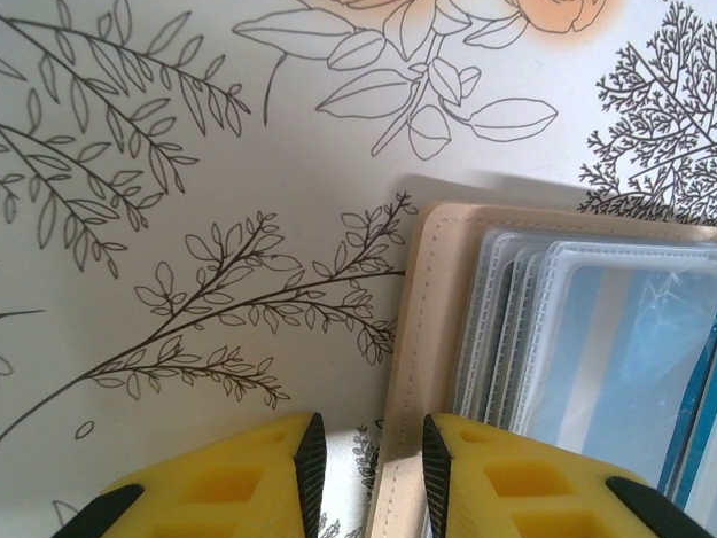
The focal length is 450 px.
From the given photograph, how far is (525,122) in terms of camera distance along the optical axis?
90 mm

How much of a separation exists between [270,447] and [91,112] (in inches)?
2.34

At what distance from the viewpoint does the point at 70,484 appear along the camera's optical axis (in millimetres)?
81

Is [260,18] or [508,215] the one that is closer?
[260,18]

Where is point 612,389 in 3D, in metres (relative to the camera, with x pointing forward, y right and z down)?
(0.102, 0.059, 0.028)

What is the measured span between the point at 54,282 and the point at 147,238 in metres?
0.016

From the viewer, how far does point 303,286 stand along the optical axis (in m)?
0.085

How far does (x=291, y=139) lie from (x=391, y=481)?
0.077 metres

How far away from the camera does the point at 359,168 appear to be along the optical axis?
8.2 centimetres

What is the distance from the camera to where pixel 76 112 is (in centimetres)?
6.7

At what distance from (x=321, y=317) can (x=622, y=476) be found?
0.055 metres

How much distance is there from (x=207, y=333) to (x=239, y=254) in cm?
1.6

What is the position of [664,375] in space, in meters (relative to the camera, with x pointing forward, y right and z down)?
(0.105, 0.074, 0.026)

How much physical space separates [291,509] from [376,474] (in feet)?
0.141

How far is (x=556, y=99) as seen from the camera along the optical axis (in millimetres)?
91

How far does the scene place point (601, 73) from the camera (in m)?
0.093

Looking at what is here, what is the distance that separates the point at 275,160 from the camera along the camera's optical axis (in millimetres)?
78

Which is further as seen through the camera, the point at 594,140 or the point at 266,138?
the point at 594,140

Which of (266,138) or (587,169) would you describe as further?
(587,169)

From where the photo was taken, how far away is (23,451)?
7.7 cm

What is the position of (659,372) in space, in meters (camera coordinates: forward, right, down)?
(0.104, 0.072, 0.025)
